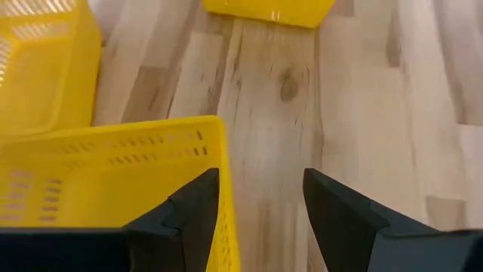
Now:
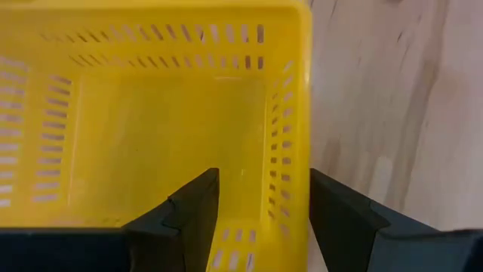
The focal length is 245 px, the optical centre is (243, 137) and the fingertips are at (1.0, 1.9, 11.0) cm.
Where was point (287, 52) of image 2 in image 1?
[218, 143]
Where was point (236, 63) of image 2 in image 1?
[188, 153]
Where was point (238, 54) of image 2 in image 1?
[188, 148]
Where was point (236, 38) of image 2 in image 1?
[185, 139]
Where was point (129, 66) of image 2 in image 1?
[110, 163]
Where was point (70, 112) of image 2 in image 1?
[61, 200]
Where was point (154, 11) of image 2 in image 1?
[129, 131]
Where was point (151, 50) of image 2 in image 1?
[127, 152]
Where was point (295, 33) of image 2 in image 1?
[220, 133]
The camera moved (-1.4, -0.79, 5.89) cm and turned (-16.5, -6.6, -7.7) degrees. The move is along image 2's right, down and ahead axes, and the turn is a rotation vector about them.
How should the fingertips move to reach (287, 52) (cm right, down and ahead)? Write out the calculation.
In image 1: (218, 143)
Lens distortion: small
Without the rotation = (218, 143) rotated by (16.5, 6.6, 7.7) degrees = (250, 70)
Shift in x = 250 - 287 = -37 px
Pixels from centre = 250 - 243 = 7 px
Depth = (focal length * move right - pixels from centre * move ahead) / shift = (245 * (-1.4) - 7 * 5.89) / (-37) = (-343 - 41.23) / (-37) = -384.23 / (-37) = 10.4 cm
Right of the camera = (x - centre x) * depth / focal length = (287 - 243) * 10.4 / 245 = 1.9 cm
Down from the camera = (y - centre y) * depth / focal length = (52 - 137) * 10.4 / 245 = -3.6 cm
From the fingertips = (right, down, depth) - fingertips = (1.9, -3.6, 10.4) - (1.0, 1.9, 11.0) = (0.9, -5.5, -0.6) cm
Would the fingertips close on that exact spot? no
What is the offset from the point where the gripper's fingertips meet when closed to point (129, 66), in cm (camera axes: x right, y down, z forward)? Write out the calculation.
In image 1: (110, 163)
Lens distortion: small
Without the rotation = (110, 163) rotated by (16.5, 6.6, 7.7) degrees = (145, 77)
Shift in x = 145 - 129 = 16 px
Pixels from centre = 145 - 243 = -98 px
Depth = (focal length * move right - pixels from centre * move ahead) / shift = (245 * (-1.4) - (-98) * 5.89) / 16 = (-343 - (-577.22)) / 16 = 234.22 / 16 = 14.6 cm
Right of the camera = (x - centre x) * depth / focal length = (129 - 243) * 14.6 / 245 = -6.8 cm
Down from the camera = (y - centre y) * depth / focal length = (66 - 137) * 14.6 / 245 = -4.2 cm
From the fingertips = (right, down, depth) - fingertips = (-6.8, -4.2, 14.6) - (1.0, 1.9, 11.0) = (-7.8, -6.1, 3.6) cm
Would the fingertips close on that exact spot? no
